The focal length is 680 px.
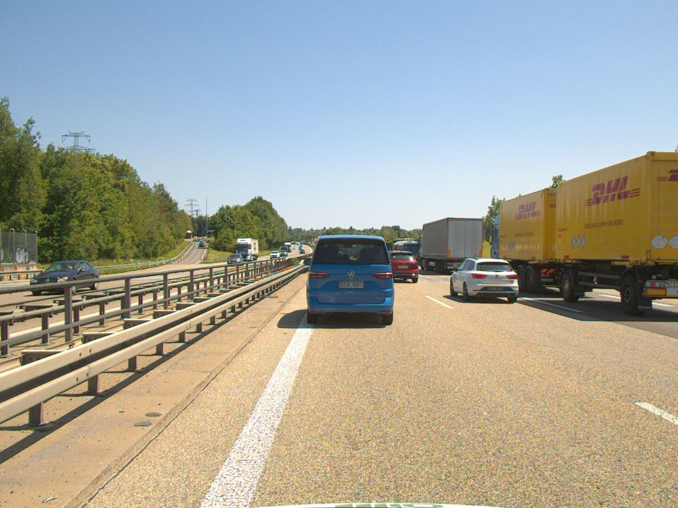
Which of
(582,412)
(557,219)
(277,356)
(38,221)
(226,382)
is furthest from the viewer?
(38,221)

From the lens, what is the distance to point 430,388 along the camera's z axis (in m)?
7.85

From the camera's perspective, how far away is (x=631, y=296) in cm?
1832

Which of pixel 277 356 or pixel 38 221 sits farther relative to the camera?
pixel 38 221

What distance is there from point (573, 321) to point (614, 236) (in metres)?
4.31

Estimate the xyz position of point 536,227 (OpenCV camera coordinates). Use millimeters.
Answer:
(7856, -1004, 27031)

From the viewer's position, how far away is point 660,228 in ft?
55.7

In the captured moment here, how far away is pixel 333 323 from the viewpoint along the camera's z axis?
15.1m

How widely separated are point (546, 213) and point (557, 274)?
7.81 feet

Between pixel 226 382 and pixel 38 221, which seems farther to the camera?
pixel 38 221

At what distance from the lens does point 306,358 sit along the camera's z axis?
10.1m

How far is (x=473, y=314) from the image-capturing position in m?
17.6

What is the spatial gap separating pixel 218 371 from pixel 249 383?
82 centimetres

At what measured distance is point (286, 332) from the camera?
1346 cm

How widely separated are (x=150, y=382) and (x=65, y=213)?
63.5 meters

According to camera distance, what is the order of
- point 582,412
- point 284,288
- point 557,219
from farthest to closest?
point 284,288 → point 557,219 → point 582,412

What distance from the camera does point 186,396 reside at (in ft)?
23.6

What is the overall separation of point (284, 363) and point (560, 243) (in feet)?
55.1

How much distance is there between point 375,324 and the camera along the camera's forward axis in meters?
14.8

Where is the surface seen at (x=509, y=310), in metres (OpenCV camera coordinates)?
(4.78, 1.50, 19.03)

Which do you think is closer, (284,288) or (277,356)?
(277,356)

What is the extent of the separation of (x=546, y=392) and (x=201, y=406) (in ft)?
12.4

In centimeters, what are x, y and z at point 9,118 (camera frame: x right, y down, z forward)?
(-2702, -1058, 5664)
